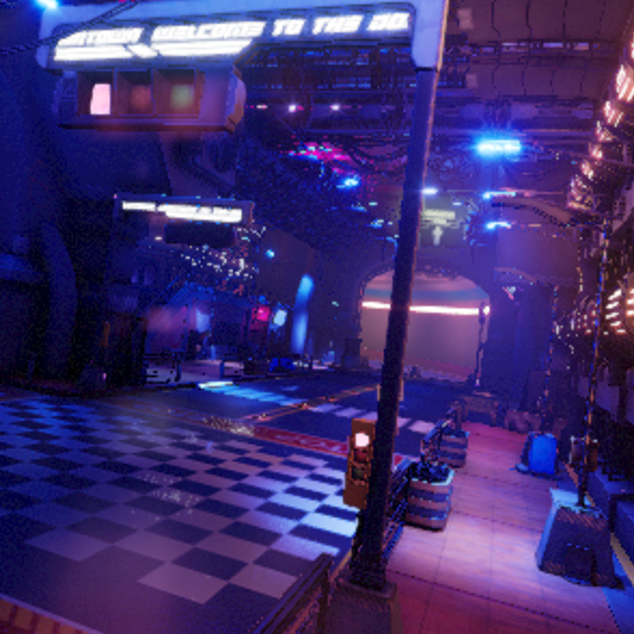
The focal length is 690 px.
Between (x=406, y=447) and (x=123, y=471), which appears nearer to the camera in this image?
(x=123, y=471)

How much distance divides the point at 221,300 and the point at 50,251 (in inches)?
1019

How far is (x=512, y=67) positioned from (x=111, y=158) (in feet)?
46.6

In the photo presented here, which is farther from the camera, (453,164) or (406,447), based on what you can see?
(453,164)

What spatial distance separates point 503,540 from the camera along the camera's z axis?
45.8 ft

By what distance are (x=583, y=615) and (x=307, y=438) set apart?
1270 cm

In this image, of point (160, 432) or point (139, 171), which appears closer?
point (160, 432)

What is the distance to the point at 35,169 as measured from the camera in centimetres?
2450

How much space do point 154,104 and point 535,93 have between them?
21140 mm

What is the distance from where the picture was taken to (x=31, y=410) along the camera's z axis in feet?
62.3

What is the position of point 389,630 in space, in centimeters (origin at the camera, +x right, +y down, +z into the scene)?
(58, 299, 727)

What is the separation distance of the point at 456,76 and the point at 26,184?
23.0 meters

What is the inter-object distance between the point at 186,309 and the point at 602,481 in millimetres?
30698

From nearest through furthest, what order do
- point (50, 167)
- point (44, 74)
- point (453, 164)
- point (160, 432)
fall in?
point (160, 432) → point (44, 74) → point (50, 167) → point (453, 164)

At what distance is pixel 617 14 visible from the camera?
64.2 ft

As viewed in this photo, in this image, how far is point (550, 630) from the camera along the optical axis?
32.4 feet

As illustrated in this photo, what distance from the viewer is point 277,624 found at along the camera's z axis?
16.8 ft

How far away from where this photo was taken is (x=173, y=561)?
9843mm

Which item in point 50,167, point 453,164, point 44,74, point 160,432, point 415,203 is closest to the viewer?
point 415,203

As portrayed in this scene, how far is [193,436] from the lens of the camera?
19.6m

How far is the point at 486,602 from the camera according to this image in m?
10.4

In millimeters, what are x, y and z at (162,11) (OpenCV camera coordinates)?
(-1990, -3923, 8328)

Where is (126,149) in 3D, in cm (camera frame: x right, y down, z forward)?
(-719, -627, 2442)
